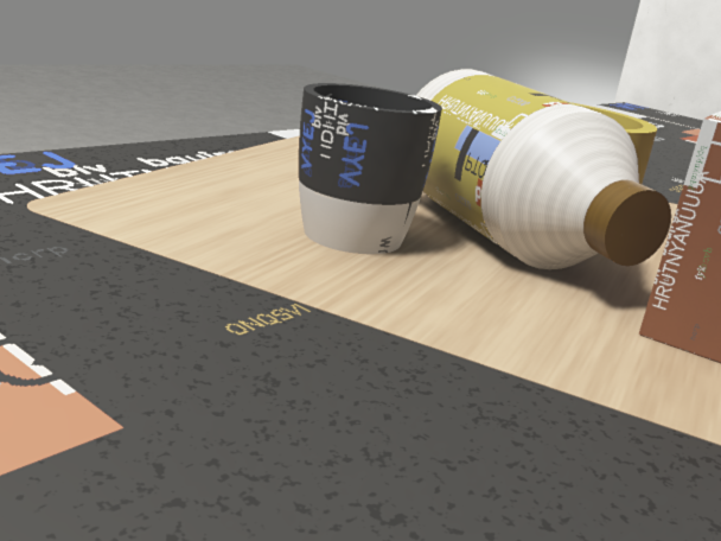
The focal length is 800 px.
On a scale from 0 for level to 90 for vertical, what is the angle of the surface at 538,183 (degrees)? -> 77
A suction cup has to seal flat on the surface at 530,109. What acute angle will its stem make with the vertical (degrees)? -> 28
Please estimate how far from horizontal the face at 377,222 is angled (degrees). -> 78
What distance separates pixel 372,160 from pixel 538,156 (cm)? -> 6.5
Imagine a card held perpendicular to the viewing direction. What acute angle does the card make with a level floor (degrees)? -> 69
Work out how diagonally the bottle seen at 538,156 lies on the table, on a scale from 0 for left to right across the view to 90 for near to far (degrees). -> 68
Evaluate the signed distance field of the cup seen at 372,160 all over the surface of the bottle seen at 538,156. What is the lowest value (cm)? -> 1.5
